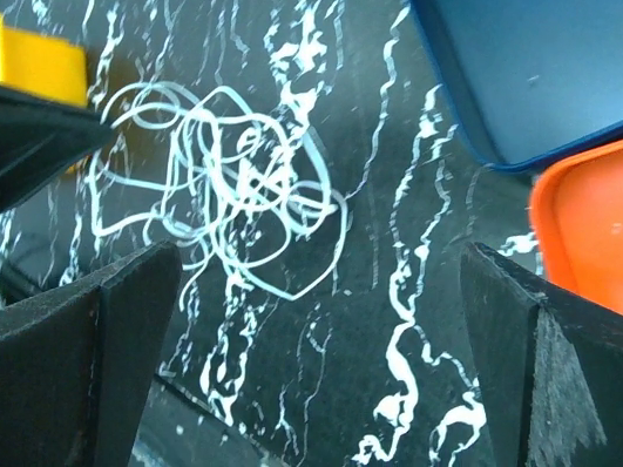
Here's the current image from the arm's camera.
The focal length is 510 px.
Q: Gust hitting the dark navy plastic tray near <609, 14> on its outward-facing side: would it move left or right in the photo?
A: left
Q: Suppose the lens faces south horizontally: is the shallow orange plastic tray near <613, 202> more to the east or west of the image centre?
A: west
